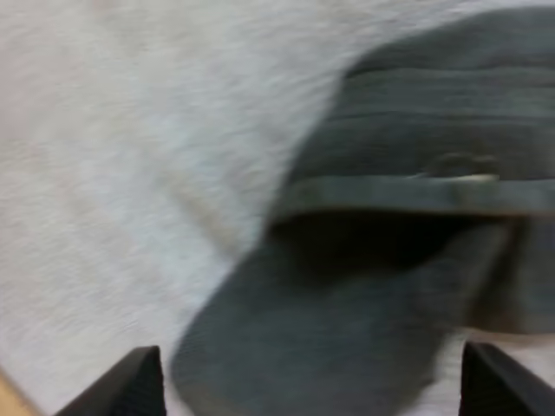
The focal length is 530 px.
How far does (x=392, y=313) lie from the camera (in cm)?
23.5

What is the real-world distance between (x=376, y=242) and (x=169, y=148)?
135 mm

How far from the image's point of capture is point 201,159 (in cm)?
30.3

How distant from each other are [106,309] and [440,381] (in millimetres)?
195

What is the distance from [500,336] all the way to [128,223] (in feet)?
0.705

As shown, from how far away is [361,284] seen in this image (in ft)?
0.795

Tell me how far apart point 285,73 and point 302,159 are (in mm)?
49

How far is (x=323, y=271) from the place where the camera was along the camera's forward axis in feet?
0.830

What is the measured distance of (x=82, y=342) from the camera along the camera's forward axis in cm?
31.9

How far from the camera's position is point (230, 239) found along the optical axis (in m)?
0.303

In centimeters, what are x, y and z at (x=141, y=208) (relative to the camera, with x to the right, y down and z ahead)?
(-8.3, -0.5, 31.0)

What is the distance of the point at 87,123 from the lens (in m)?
0.311

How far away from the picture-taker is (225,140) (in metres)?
0.300

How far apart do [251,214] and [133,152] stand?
79 millimetres

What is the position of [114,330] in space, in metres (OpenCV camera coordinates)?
(-0.101, 0.068, 0.316)

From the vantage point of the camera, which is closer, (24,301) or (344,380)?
(344,380)

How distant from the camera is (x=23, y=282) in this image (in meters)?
0.321

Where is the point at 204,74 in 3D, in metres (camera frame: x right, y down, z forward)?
(-0.045, -0.080, 0.300)

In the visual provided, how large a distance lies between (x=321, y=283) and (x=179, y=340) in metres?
0.104
